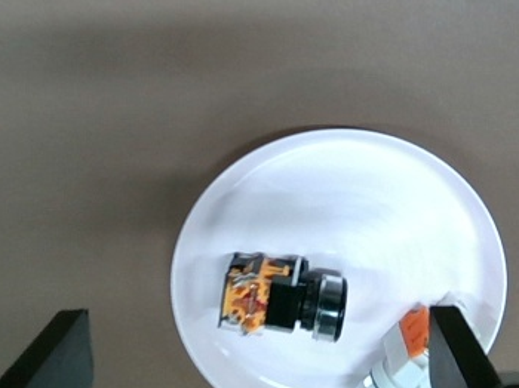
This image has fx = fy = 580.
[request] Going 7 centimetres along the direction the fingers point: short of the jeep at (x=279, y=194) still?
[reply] Not in the image.
[request] In the direction the gripper is pointing, how far off is the switch at (x=281, y=293)? Report lengths in cm. No need to be exact. Number only.
[reply] 14
